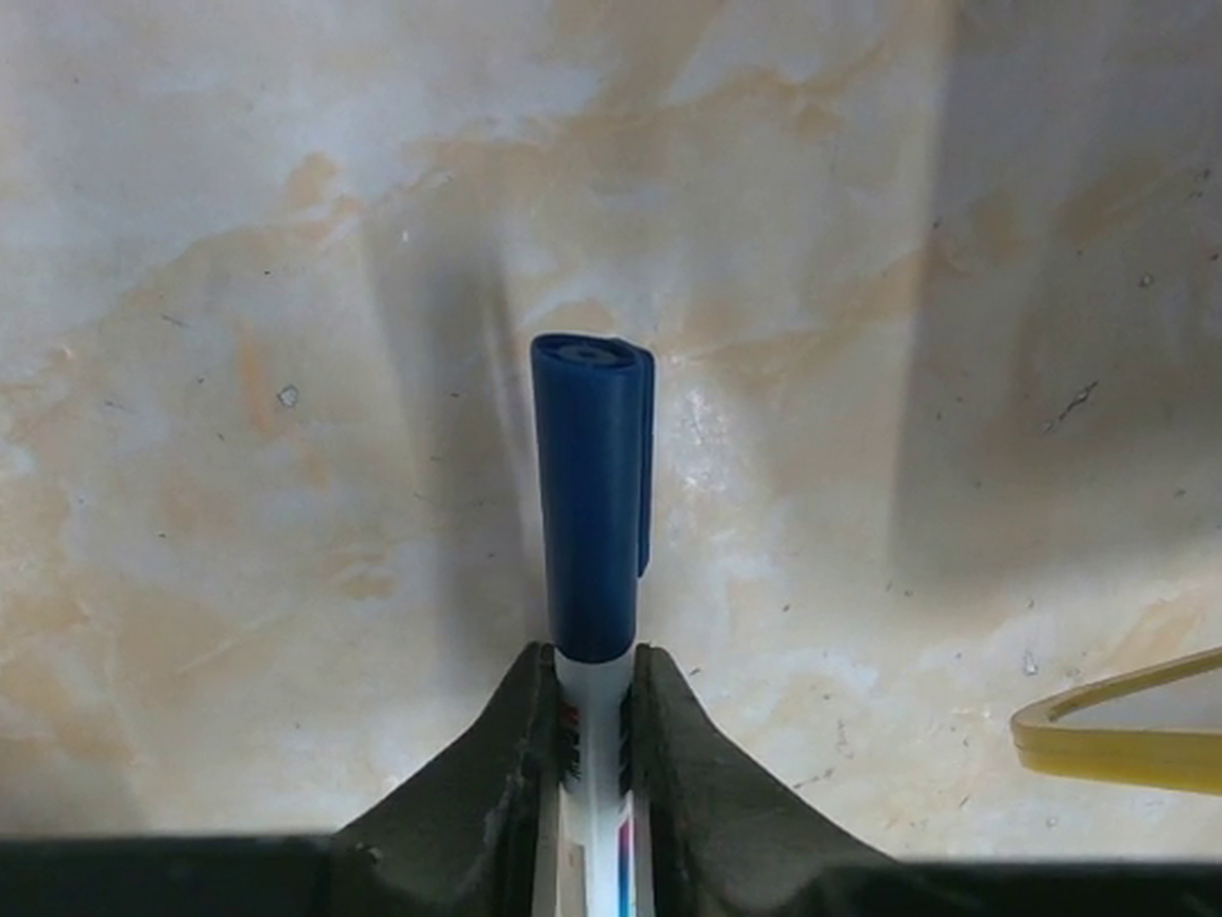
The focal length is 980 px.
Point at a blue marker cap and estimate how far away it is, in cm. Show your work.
Pixel: (591, 372)
Endpoints: (541, 498), (650, 498)
Size in the image = 650 - 541 = 109 px
Actual size: about 1.2 cm
Depth = focal length * actual size / size in the image = 980 * 1.2 / 109 = 10.8 cm
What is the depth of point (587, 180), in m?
0.122
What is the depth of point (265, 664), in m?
0.140
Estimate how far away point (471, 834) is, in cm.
8.7
